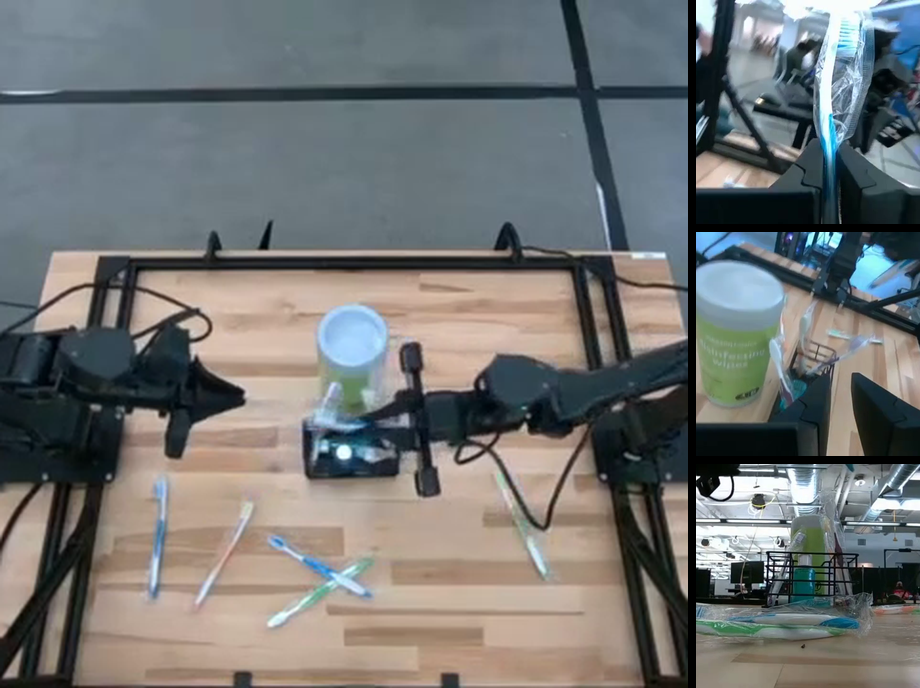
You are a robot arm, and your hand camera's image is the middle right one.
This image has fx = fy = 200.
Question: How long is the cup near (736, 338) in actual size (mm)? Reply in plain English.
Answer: Somewhere around 223 mm.

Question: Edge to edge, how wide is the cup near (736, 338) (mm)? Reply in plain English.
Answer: Best guess: 103 mm.

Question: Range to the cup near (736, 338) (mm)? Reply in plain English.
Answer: Around 234 mm.

